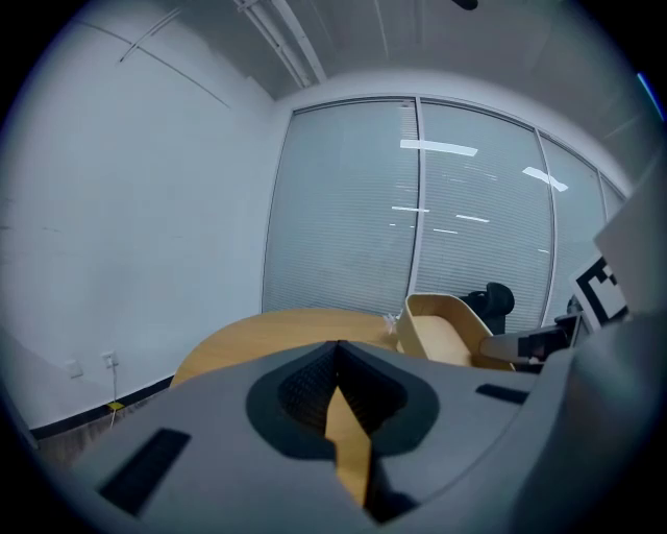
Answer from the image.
Input: Check whether the distance from the camera to the surface at (301, 373) exceeds 3 centimeters. (yes/no)
Output: Yes.
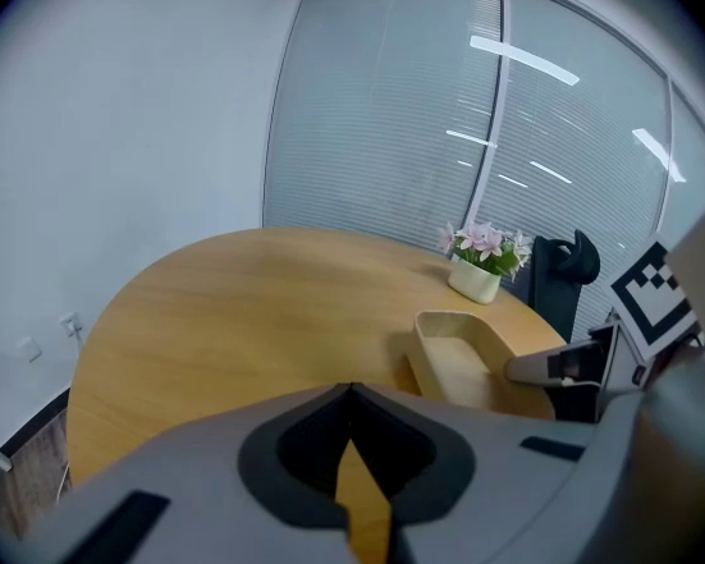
Input: Check whether the distance from the camera to the surface at (457, 326) exceeds 10 centimeters. (yes/no)
Output: Yes.
